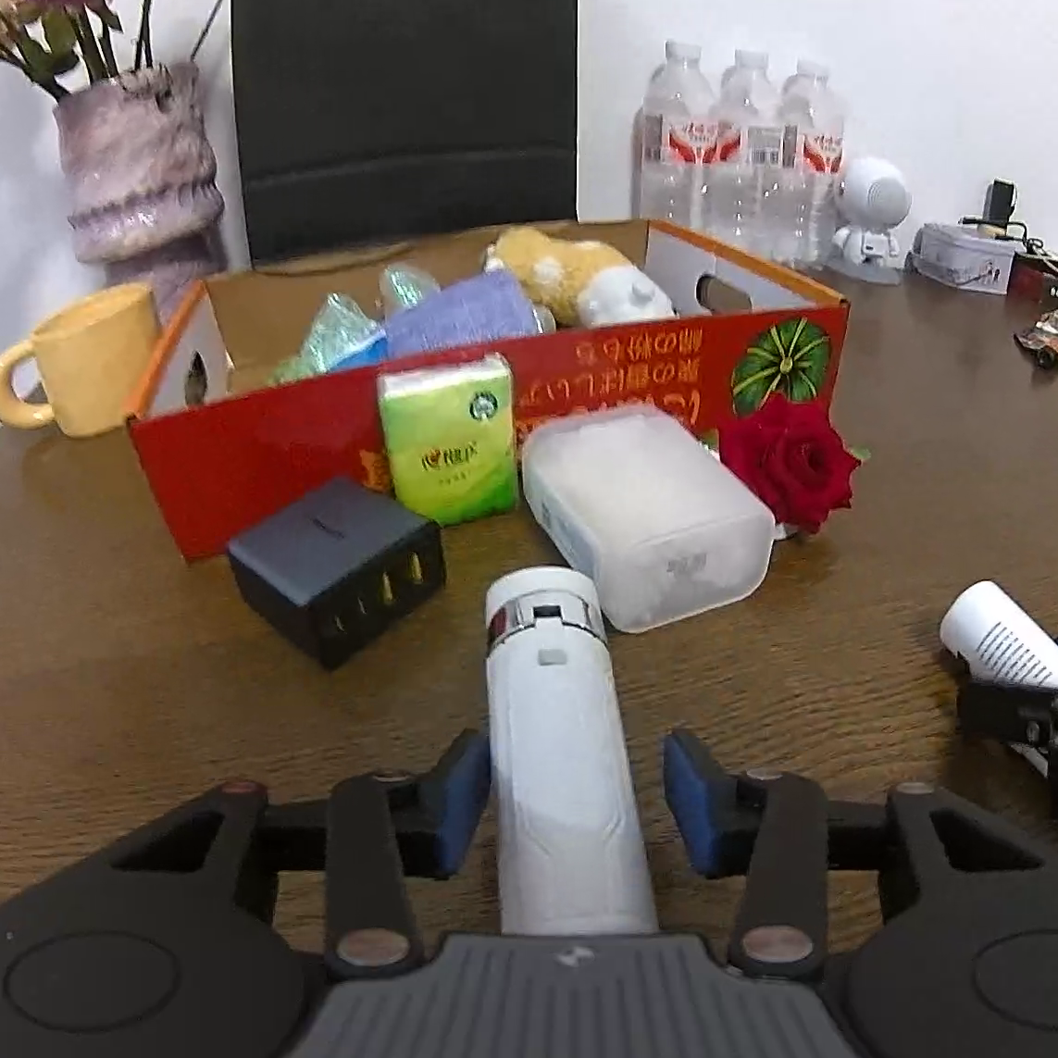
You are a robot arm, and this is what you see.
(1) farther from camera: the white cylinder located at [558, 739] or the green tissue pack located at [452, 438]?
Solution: green tissue pack
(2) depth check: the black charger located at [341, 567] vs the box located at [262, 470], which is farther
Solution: box
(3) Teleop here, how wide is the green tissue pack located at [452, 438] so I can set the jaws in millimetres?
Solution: 49
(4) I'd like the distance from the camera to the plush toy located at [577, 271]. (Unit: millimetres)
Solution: 411
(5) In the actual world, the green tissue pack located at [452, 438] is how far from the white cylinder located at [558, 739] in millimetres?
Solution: 150
